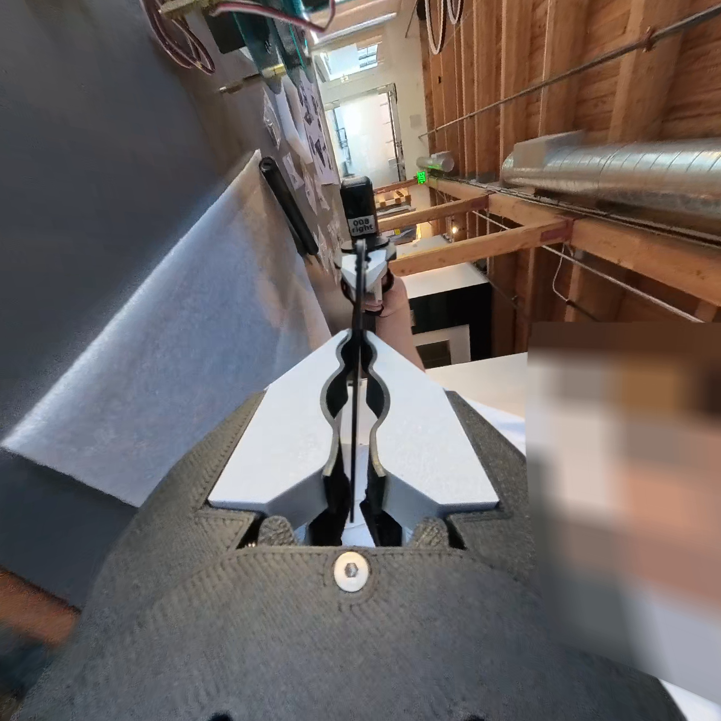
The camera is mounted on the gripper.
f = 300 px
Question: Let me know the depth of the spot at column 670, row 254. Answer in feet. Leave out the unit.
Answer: 6.2

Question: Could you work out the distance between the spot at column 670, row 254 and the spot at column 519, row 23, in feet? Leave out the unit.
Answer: 13.0

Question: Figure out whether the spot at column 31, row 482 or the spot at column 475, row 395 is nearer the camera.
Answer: spot at column 31, row 482

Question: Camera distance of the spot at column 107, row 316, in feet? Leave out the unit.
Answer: 0.4

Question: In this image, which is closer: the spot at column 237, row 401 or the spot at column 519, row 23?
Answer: spot at column 237, row 401

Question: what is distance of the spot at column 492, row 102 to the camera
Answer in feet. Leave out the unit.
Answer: 16.4

